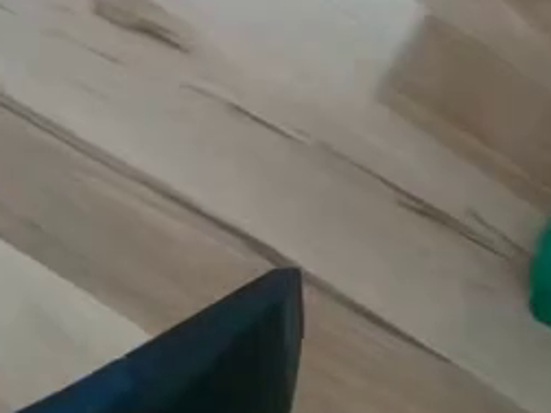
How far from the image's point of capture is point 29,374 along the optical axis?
25.4 centimetres

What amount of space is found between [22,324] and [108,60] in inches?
3.51

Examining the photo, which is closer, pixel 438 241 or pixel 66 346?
pixel 438 241

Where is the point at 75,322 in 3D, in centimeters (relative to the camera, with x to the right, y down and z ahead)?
(-6.1, 3.7, 24.9)

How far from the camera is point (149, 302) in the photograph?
24.3cm

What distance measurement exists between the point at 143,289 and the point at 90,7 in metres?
0.09

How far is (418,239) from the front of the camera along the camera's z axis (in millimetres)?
221

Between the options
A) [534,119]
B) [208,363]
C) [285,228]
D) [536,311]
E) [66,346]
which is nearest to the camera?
[208,363]

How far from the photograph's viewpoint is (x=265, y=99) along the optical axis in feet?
0.74

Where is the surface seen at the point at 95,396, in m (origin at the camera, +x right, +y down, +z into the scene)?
(-0.016, 0.018, 0.072)

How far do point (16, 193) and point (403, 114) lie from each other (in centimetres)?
12.5

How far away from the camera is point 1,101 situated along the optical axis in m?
0.24

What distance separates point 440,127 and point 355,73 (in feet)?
0.10

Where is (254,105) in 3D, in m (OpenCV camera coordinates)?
(-0.005, -0.031, 0.228)

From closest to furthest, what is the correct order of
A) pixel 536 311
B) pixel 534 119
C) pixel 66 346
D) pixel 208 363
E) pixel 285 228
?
pixel 208 363 → pixel 536 311 → pixel 534 119 → pixel 285 228 → pixel 66 346

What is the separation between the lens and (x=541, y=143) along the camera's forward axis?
20.9 centimetres

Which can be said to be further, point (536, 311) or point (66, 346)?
point (66, 346)

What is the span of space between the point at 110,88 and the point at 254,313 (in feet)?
0.53

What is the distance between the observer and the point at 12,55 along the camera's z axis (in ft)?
0.79

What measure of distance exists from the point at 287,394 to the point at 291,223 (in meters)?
0.13

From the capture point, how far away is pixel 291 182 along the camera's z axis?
0.748 feet

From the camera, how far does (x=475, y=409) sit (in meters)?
0.22

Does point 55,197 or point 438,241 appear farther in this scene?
point 55,197
